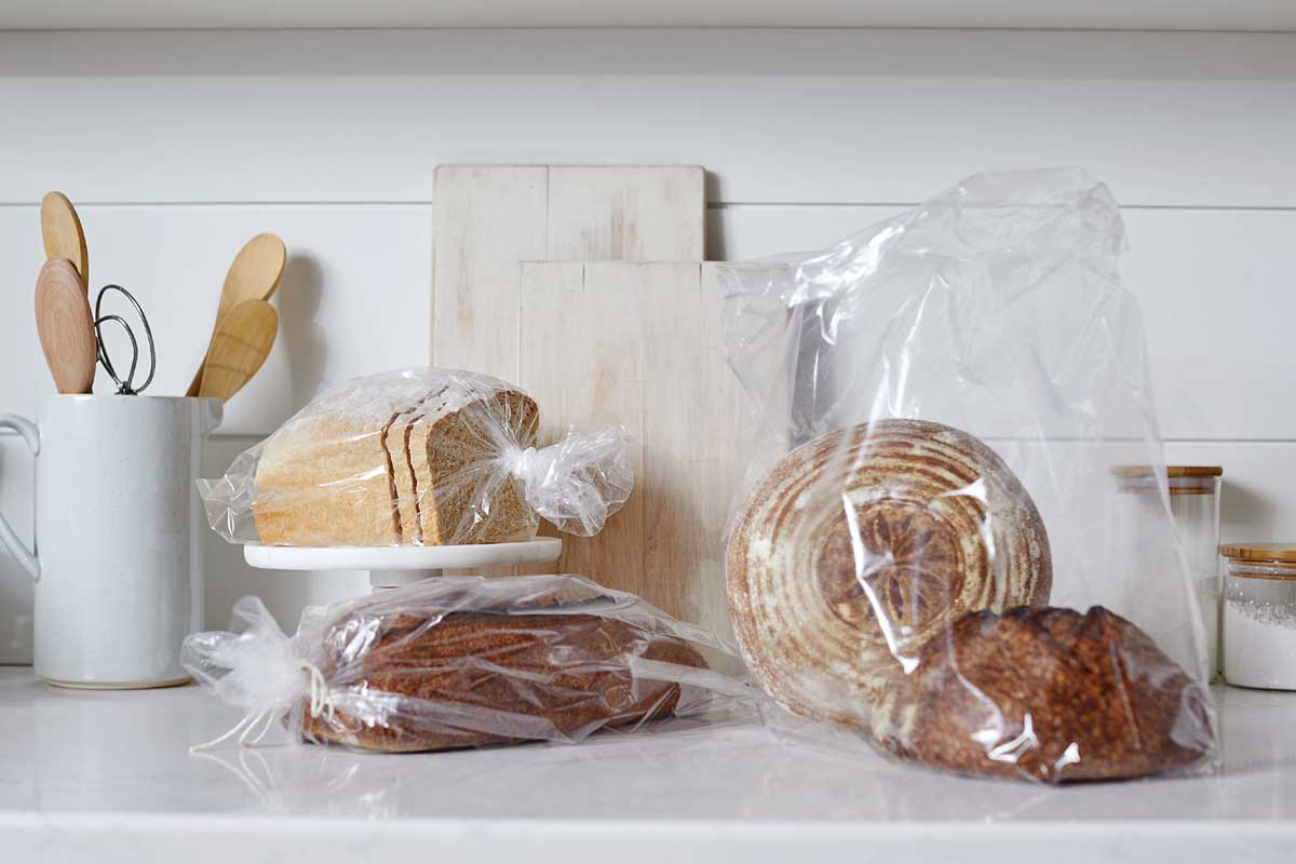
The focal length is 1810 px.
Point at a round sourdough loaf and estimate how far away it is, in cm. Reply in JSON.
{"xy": [1048, 700], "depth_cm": 109.3}
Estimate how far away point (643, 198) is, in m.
1.610
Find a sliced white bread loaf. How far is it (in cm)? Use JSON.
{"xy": [397, 466], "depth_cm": 134.9}
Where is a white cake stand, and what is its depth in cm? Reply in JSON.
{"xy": [402, 558], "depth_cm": 131.1}
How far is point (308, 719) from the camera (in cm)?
120.9
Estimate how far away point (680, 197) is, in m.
1.610
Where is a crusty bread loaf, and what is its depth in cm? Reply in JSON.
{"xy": [485, 677], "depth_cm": 120.3}
